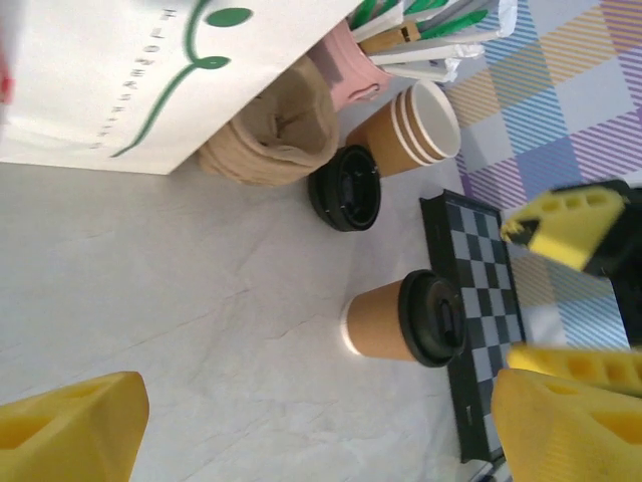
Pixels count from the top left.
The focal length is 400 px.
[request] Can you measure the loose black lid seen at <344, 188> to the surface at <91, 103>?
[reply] Around 10 in.
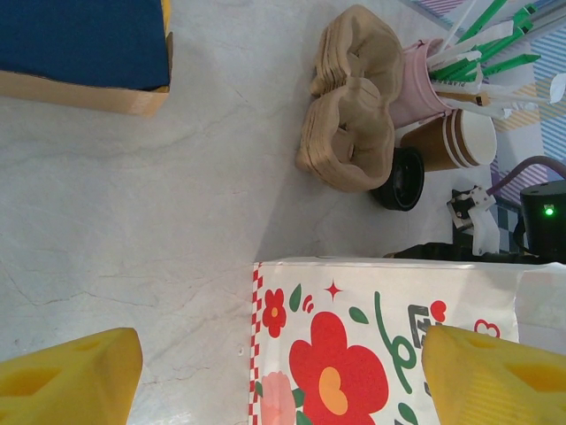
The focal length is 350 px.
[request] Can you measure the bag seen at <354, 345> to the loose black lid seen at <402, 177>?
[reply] Around 13 in.
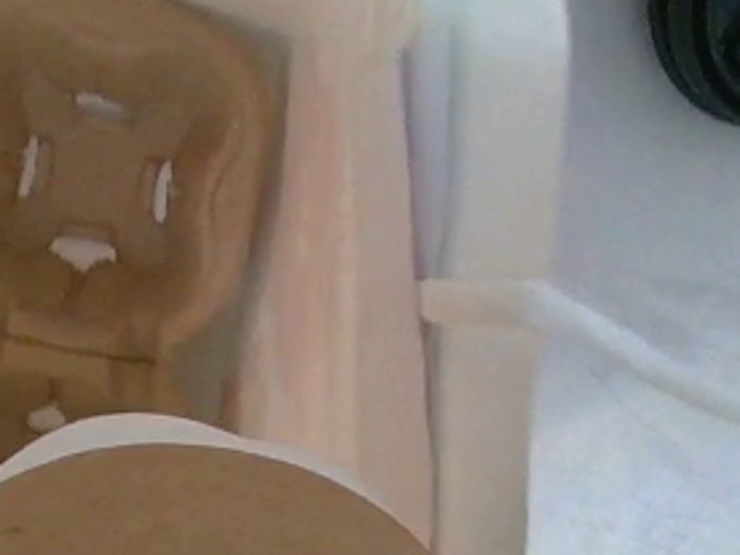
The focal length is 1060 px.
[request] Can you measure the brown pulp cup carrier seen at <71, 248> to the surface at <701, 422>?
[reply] Around 9 in.
